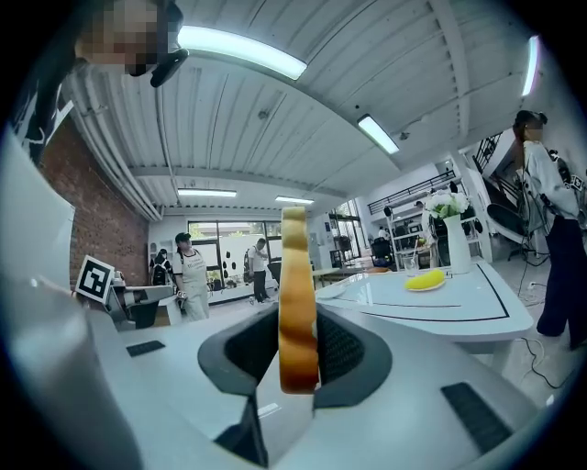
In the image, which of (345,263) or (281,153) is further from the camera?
(345,263)

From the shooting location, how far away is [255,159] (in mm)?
2381

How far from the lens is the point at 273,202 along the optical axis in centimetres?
448.9

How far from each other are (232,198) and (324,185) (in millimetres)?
2678

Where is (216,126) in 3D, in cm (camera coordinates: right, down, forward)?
(-112.2, -156.7, 149.3)

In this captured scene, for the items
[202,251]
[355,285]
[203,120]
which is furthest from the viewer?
[202,251]

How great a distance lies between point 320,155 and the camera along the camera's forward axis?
2554 millimetres

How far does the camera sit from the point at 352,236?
5653mm

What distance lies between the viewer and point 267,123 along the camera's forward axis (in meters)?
1.661

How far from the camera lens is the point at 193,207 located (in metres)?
3.575

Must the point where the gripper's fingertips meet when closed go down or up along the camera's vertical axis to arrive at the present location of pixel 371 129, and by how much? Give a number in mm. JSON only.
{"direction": "up", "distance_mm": 1579}

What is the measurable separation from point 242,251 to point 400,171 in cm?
537.6

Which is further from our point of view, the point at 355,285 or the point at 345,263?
the point at 345,263

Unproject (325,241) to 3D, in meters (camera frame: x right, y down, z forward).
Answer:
(1.200, 0.215, 5.638)

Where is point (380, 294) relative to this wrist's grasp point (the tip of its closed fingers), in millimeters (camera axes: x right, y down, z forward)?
(359, 188, 397)

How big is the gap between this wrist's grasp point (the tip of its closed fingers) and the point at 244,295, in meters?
4.520

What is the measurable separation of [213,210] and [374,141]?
454.7 cm

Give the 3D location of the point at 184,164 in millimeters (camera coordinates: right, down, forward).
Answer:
(-2070, -1339, 1992)

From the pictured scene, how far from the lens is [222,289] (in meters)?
3.683

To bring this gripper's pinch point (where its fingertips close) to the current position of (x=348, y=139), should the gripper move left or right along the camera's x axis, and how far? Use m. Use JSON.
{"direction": "right", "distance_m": 0.966}

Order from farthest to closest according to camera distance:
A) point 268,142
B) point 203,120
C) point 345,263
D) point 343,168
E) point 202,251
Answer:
point 345,263 > point 202,251 > point 343,168 > point 268,142 > point 203,120

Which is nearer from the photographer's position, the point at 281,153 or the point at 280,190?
the point at 281,153

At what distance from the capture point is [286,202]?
464.3cm

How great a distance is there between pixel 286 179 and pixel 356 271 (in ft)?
11.507

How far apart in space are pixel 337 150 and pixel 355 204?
375.6cm

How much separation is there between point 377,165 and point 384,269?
8.521ft

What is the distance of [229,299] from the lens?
371.1 centimetres
